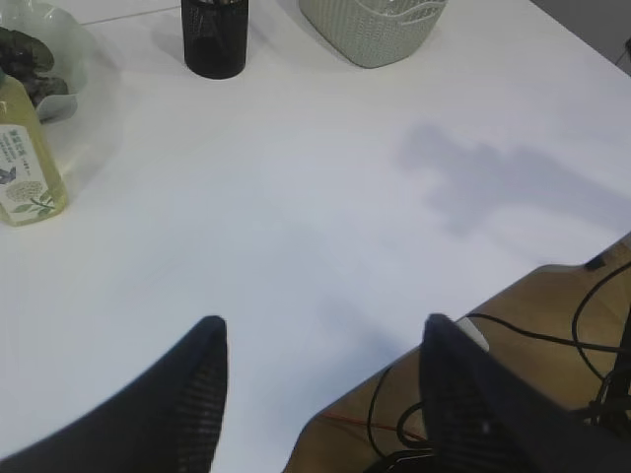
What's the forward offset of the bottle at <34, 196> from the fingertips along the tool axis, in m? Answer: 0.315
need to line the fingers up with the bottle at <34, 196>, which way, left or right? Answer: left
